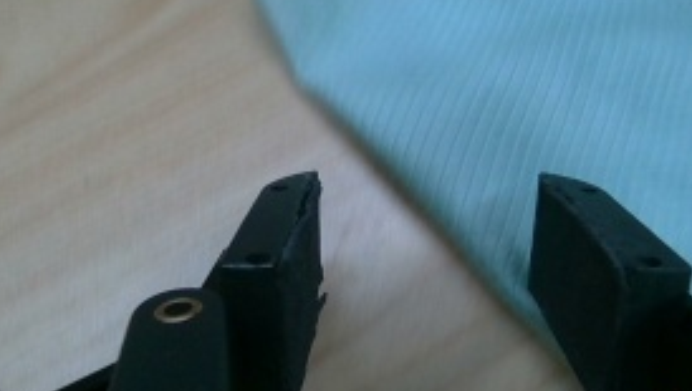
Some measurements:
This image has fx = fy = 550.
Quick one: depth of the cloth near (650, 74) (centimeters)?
The camera is 13.6 centimeters from the cloth near (650, 74).

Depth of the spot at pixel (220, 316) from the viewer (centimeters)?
About 6.9 centimeters.

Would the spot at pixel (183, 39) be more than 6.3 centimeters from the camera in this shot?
Yes

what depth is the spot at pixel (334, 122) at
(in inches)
Maybe 5.3 inches.

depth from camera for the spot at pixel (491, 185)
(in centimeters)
12.5 centimeters.

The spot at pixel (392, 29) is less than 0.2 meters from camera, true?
Yes

